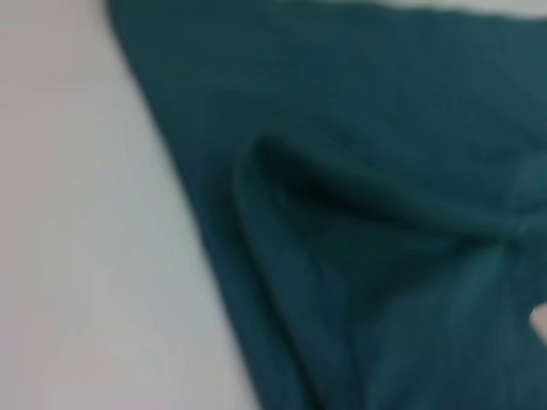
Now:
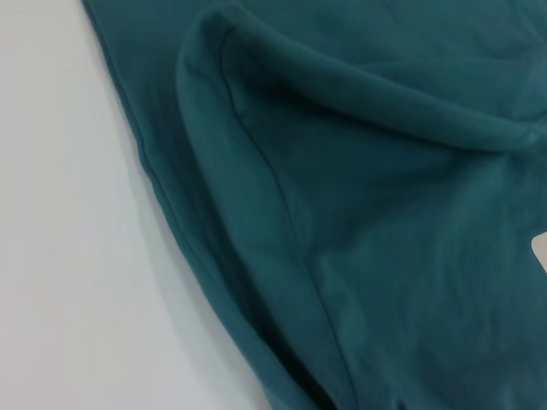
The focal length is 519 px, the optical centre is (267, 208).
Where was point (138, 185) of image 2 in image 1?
[209, 275]
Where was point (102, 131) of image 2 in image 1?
[178, 231]
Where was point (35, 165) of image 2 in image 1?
[127, 260]
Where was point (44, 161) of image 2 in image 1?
[134, 256]
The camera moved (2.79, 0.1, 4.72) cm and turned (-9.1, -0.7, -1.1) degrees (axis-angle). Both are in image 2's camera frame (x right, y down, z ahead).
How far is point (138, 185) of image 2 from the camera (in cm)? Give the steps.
In image 1: (209, 275)
Lens distortion: small
Without the rotation = (209, 275) rotated by (9.1, 0.7, 1.1) degrees = (215, 191)
Shift in x = 215 − 138 = 77 px
Pixels from centre = 215 − 267 = -52 px
Depth = (focal length × move right − pixels from centre × move ahead) / shift = (519 × 2.79 − (-52) × 4.72) / 77 = (1448.01 − (-245.44)) / 77 = 1693.45 / 77 = 22.0 cm
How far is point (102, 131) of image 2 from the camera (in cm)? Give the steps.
In image 1: (178, 231)
Lens distortion: small
Without the rotation = (178, 231) rotated by (9.1, 0.7, 1.1) degrees = (184, 147)
Shift in x = 184 − 102 = 82 px
Pixels from centre = 184 − 267 = -83 px
Depth = (focal length × move right − pixels from centre × move ahead) / shift = (519 × 2.79 − (-83) × 4.72) / 82 = (1448.01 − (-391.76)) / 82 = 1839.77 / 82 = 22.4 cm
